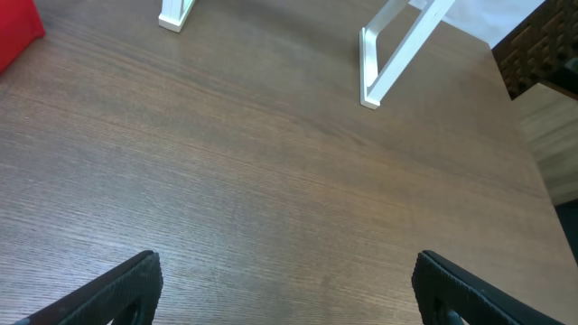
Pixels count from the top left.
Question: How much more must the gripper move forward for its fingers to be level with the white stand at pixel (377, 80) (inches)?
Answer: Approx. 13.4 in

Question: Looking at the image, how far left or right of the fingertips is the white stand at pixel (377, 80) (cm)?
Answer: Right by 11.8 cm

